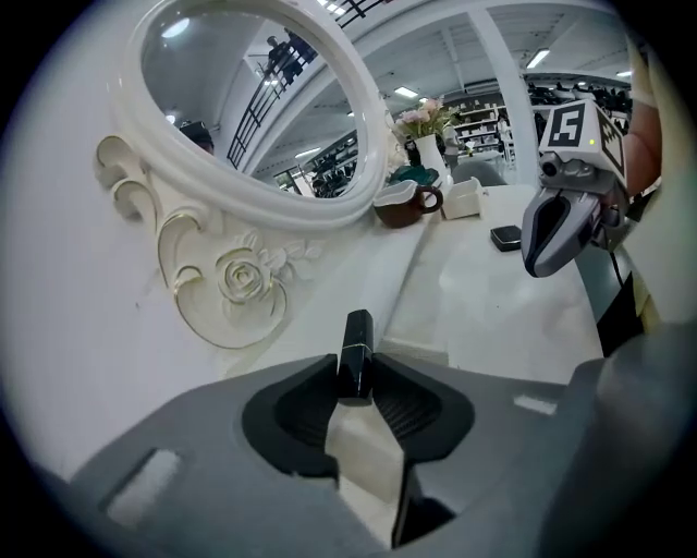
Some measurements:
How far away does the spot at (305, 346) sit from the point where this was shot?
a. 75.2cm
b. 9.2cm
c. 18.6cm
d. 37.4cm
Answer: c
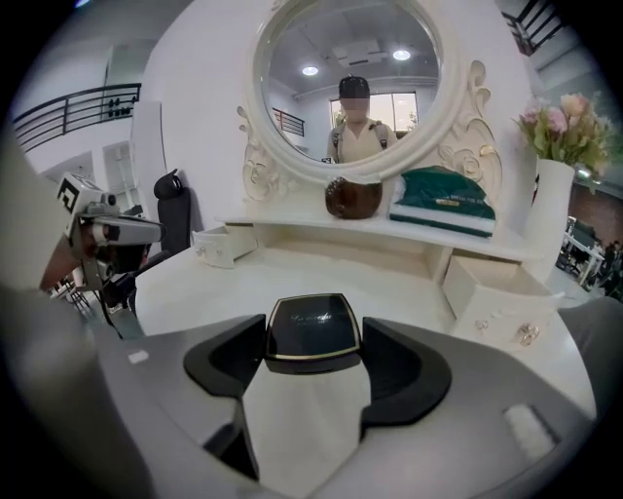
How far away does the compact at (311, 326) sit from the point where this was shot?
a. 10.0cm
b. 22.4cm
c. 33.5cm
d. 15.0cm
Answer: a
